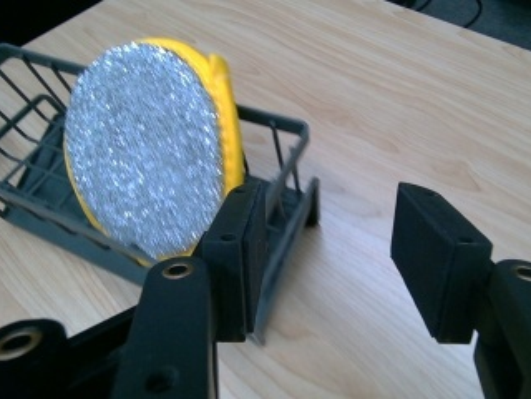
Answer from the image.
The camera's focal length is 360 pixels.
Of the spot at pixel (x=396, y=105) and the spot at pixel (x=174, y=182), the spot at pixel (x=174, y=182) is higher.
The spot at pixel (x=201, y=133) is 0.112 m above the work surface.
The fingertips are 0.133 m off the work surface.
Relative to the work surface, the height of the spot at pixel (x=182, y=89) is 0.124 m.
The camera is 0.232 m above the work surface.
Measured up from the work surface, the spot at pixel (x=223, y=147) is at 0.108 m.
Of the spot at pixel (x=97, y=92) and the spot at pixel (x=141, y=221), the spot at pixel (x=97, y=92) is higher.
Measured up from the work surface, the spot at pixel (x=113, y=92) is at 0.118 m.
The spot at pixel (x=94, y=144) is 0.096 m above the work surface.
